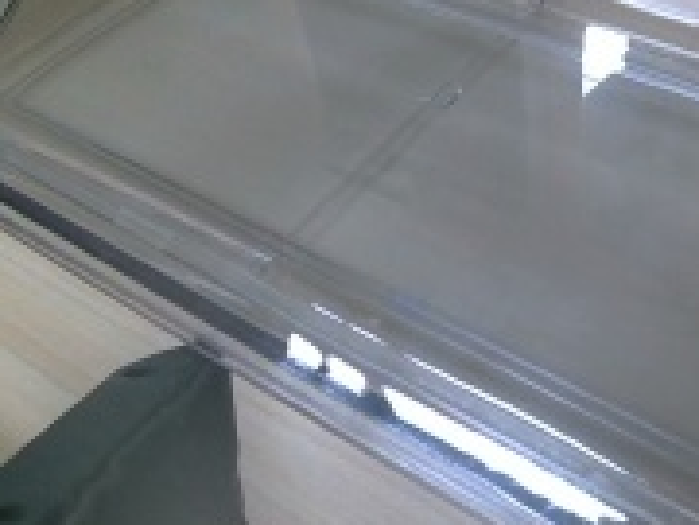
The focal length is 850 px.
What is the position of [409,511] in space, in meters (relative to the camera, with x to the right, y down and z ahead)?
(0.012, 0.048, 0.161)

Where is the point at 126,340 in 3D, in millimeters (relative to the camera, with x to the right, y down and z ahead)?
(-50, 18, 206)

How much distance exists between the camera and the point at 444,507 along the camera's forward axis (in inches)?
6.28

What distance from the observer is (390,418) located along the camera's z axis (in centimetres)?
8.5

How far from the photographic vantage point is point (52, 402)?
199 millimetres

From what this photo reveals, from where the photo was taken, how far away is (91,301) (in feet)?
0.713

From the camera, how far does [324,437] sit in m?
0.176

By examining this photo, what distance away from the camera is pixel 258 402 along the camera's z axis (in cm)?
18.6

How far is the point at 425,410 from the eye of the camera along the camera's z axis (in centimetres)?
8.5

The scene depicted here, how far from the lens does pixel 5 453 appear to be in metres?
0.192

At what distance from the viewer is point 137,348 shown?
0.204 metres
